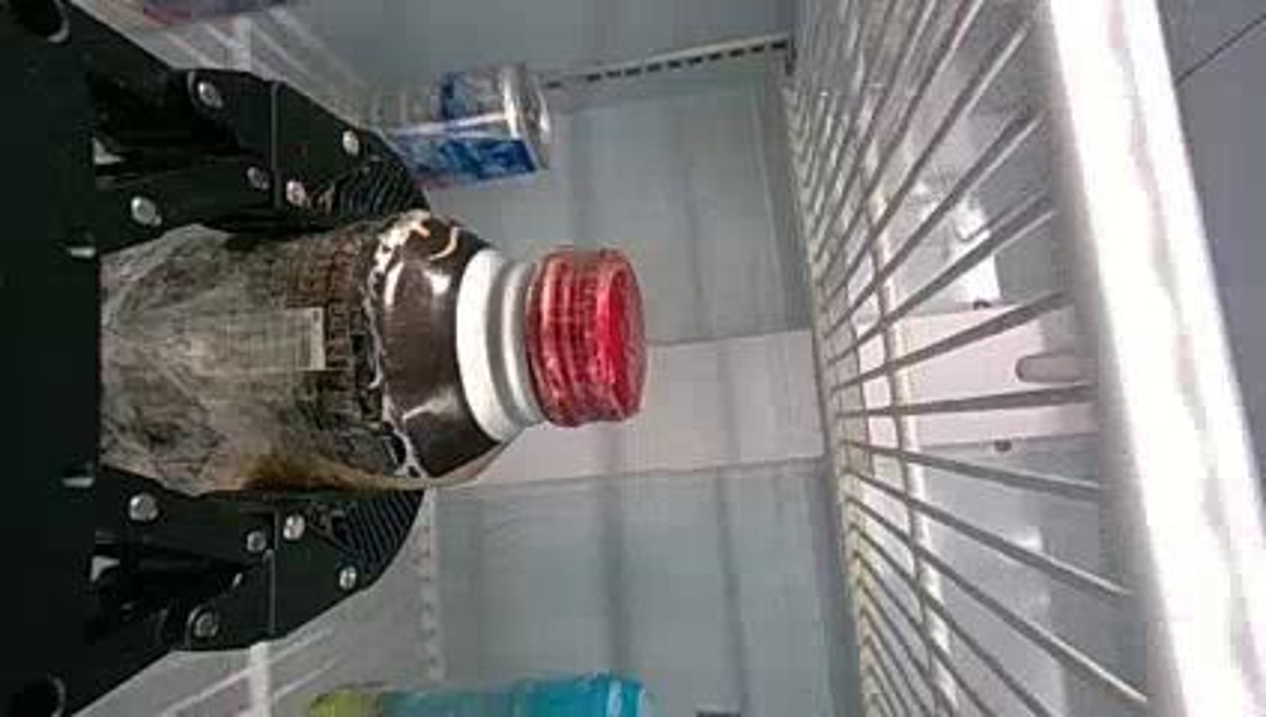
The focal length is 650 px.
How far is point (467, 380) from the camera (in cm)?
13.1
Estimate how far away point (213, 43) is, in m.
0.296
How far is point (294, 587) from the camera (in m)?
0.123
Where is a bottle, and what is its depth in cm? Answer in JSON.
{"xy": [341, 359], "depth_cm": 12.5}
